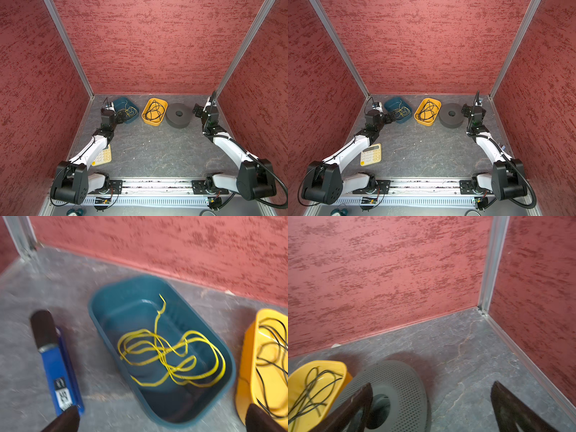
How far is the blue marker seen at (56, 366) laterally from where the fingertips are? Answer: 13.8 cm left
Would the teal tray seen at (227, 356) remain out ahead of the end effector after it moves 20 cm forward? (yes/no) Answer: no
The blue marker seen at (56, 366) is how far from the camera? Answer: 22.5 cm
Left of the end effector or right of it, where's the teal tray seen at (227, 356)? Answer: right
